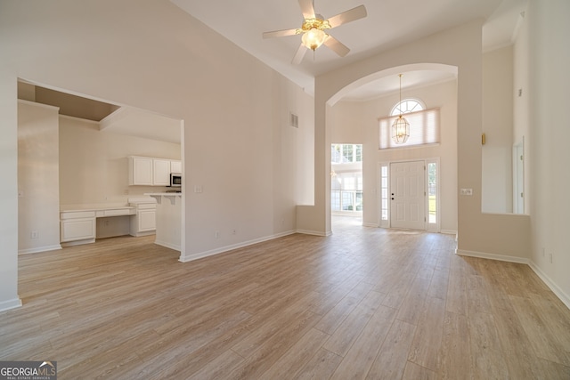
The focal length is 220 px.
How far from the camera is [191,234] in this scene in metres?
3.83

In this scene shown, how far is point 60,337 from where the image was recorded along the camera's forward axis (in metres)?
1.80

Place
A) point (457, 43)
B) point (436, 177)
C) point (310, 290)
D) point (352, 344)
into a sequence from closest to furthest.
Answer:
point (352, 344) < point (310, 290) < point (457, 43) < point (436, 177)

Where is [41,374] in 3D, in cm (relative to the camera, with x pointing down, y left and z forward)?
(121, 161, 147)

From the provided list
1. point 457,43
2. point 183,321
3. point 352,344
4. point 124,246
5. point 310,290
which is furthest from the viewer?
point 124,246

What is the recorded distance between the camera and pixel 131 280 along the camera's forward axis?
2.97m

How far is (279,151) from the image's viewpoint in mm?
5832

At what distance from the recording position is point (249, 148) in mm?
4961

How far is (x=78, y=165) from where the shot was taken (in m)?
5.56

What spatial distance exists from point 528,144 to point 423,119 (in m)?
3.21

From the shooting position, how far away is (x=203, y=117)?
13.2ft

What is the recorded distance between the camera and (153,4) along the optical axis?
11.1 feet

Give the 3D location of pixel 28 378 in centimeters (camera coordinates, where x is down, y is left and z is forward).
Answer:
(122, 166, 144)

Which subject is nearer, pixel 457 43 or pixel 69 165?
pixel 457 43

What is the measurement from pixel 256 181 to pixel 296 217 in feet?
6.13

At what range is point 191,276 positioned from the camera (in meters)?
3.11

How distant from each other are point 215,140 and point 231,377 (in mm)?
3664

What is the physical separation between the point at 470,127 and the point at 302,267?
3.81 metres

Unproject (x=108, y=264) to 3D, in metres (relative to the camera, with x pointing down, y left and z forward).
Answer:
(1.22, 2.89, 3.65)

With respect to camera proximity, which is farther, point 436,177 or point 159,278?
point 436,177

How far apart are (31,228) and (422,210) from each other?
9.15 meters

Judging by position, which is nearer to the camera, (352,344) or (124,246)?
(352,344)

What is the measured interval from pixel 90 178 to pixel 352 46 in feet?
23.0
